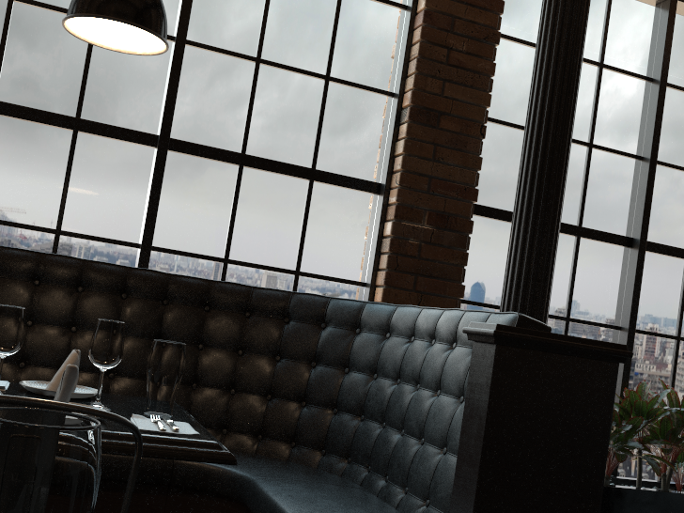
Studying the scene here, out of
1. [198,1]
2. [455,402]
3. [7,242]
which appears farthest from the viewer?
[198,1]

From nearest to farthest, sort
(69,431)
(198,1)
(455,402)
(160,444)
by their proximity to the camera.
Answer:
1. (69,431)
2. (160,444)
3. (455,402)
4. (198,1)

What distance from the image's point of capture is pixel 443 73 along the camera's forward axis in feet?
14.9

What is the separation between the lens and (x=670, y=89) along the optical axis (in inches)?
209

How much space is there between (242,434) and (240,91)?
184cm

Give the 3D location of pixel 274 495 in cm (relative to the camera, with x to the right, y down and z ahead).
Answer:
(-22, 78, 270)

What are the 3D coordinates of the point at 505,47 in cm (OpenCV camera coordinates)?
(97, -123, 493)

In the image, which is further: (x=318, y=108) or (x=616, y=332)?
(x=616, y=332)

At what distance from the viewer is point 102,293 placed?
3580 mm

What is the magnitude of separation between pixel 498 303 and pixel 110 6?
319cm

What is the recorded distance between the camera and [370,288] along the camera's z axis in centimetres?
451

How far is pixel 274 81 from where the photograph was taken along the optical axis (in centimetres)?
446

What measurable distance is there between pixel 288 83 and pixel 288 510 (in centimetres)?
260

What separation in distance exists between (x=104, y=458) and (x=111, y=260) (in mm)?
1375

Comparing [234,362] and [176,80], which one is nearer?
[234,362]

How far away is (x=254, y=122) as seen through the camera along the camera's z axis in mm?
4416

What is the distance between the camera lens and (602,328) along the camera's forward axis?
5.09 metres

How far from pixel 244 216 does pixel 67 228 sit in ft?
2.90

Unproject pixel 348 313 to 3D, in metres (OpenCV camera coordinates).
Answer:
(0.03, 0.24, 3.56)

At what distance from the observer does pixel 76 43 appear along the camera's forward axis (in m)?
4.14

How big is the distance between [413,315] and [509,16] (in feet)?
8.05

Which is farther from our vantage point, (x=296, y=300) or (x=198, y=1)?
(x=198, y=1)

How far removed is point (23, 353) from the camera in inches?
134
